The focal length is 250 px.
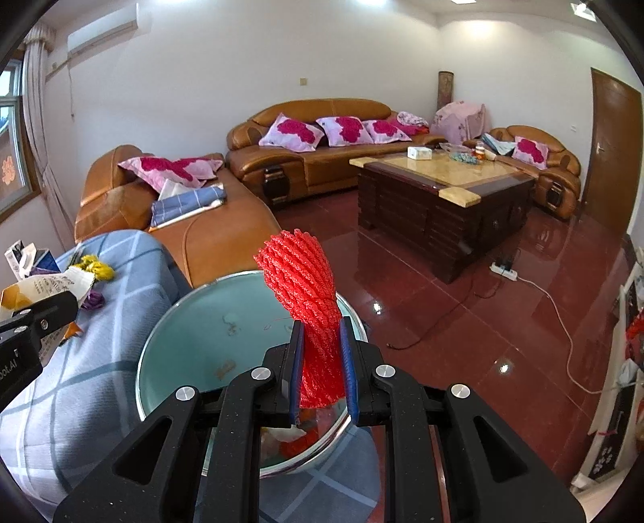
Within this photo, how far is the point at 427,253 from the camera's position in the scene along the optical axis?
1162 millimetres

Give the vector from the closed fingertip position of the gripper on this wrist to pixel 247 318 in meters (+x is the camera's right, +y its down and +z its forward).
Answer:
(-0.094, 0.034, 0.181)

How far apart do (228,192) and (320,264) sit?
1213 mm

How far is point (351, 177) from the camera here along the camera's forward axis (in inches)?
79.95

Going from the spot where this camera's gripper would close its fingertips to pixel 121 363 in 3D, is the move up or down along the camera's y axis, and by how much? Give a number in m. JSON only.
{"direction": "down", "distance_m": 0.057}

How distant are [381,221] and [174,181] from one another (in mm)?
1242

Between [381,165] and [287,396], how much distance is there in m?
1.356

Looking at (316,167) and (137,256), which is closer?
(137,256)

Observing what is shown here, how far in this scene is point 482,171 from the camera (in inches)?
46.15

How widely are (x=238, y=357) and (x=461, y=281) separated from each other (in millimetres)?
1132

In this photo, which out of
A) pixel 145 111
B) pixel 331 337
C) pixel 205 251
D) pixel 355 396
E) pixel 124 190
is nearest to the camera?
pixel 355 396

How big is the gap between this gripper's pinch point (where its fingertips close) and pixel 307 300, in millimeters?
19

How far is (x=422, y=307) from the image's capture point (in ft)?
3.317

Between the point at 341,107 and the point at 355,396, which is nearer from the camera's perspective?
the point at 355,396

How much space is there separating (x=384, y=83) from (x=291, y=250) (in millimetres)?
3702

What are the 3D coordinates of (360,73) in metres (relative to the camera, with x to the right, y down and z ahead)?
(0.537, -2.474, 2.491)

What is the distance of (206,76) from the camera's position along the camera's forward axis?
1.783 m

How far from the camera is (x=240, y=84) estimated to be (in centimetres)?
199.4

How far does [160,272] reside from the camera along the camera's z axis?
11.02 inches

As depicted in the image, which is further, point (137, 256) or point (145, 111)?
point (145, 111)

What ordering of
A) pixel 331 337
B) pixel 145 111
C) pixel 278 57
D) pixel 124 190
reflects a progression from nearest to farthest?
pixel 331 337, pixel 124 190, pixel 145 111, pixel 278 57

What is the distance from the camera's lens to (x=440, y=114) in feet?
9.494

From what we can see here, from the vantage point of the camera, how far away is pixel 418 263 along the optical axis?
124.8cm

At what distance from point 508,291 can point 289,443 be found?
4.043 feet

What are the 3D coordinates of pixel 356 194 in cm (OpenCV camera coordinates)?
(32.6, -60.3, 207.0)

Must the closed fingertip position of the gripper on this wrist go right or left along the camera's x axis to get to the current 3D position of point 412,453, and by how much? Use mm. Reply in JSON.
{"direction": "right", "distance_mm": 21}

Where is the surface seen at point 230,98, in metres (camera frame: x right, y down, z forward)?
(-0.907, -1.703, 2.034)
